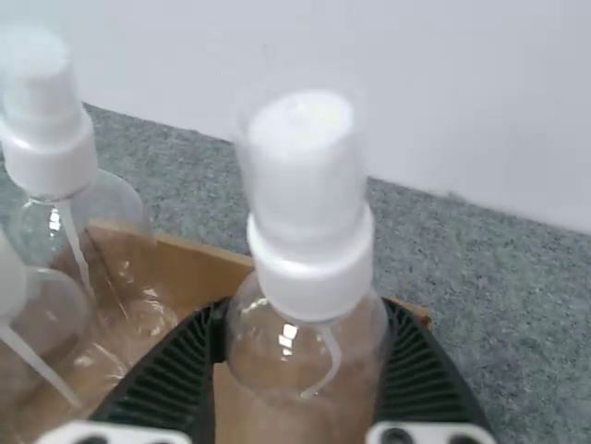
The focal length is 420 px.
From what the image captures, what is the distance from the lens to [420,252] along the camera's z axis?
10.98 inches

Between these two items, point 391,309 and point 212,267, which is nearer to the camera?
point 391,309

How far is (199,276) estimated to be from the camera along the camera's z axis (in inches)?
7.85

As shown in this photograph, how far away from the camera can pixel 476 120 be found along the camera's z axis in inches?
10.39

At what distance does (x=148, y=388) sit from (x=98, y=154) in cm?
29.9

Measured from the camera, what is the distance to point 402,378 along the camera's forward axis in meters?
0.093

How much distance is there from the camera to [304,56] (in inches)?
10.82

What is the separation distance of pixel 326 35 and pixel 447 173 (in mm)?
125

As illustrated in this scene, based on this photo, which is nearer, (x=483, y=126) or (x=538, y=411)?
(x=538, y=411)

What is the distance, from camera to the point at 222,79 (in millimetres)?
310

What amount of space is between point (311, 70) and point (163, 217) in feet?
0.465

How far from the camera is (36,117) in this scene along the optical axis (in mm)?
112

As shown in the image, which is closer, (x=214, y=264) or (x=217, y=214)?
(x=214, y=264)

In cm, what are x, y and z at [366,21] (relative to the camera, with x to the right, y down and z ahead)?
(3.7, -11.9, 24.7)

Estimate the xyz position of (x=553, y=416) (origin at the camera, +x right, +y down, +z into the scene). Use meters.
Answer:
(0.127, 0.098, 0.212)

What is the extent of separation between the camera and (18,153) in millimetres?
118

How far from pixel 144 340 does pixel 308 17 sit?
0.685 ft
